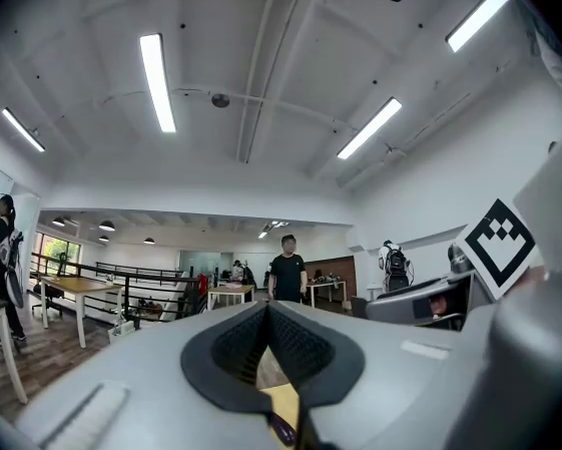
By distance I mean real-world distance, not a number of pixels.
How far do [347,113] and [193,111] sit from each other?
2.763 m

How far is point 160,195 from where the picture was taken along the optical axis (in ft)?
8.245

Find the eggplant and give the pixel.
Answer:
[286, 430]

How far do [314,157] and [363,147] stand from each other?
3.792 ft

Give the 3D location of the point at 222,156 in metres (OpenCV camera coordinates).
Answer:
(-1.330, -1.600, 3.212)

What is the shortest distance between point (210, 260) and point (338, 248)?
179.18 inches

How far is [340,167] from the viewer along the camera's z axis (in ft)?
12.281

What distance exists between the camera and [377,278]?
11.034 ft

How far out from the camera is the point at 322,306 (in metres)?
4.467

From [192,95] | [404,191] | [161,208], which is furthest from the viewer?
[404,191]

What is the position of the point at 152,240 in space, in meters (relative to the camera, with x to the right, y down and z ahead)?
(-4.814, 0.548, 4.587)

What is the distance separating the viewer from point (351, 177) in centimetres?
380.3

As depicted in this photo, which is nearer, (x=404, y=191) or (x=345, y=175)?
(x=404, y=191)

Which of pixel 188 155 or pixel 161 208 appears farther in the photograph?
pixel 188 155

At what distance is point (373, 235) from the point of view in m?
3.538

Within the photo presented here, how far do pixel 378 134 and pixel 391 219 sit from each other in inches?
74.05

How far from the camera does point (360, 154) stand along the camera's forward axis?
321.0 centimetres

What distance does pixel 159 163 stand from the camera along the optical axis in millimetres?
2636
